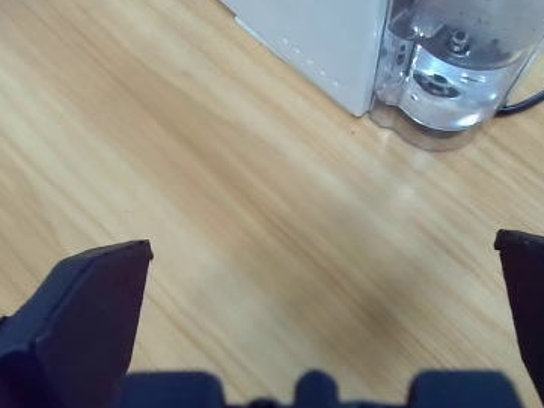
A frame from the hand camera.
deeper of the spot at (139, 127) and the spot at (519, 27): The spot at (139, 127)
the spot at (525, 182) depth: 28.4 cm
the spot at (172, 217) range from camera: 29.6 cm
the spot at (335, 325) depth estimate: 25.7 cm
